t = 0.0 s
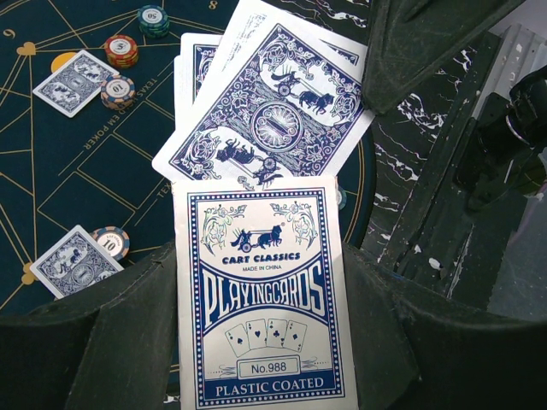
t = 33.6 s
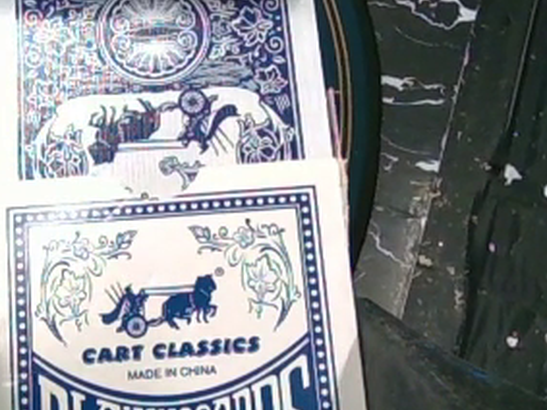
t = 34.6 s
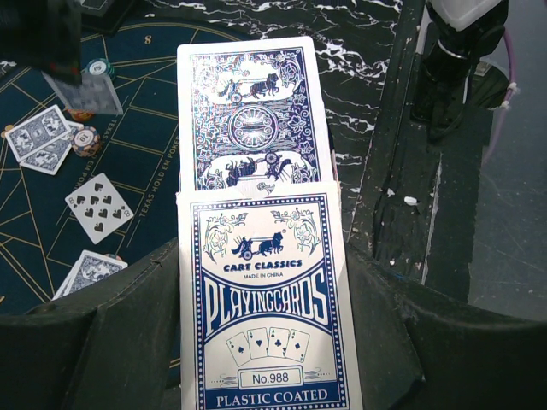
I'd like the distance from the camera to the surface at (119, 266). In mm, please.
407 mm.
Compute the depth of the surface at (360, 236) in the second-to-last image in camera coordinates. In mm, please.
430 mm.
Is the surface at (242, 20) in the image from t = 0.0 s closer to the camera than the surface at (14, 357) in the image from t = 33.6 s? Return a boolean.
False
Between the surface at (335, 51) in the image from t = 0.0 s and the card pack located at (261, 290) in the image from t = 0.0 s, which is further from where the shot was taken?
The surface at (335, 51) in the image from t = 0.0 s.
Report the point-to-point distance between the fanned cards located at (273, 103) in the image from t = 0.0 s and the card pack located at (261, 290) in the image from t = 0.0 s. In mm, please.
77 mm.
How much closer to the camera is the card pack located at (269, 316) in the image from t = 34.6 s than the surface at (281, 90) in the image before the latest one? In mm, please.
20 mm.
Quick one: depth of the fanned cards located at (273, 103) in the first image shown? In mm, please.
142 mm.
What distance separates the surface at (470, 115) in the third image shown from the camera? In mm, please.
497 mm.
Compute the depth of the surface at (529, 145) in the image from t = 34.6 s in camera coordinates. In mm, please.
477 mm.
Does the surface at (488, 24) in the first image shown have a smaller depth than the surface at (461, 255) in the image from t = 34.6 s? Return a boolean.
True
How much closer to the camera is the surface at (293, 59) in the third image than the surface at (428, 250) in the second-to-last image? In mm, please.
285 mm.
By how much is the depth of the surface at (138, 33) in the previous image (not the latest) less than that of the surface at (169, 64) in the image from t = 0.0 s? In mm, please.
319 mm.
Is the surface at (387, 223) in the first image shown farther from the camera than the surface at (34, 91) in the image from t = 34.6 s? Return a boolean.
False
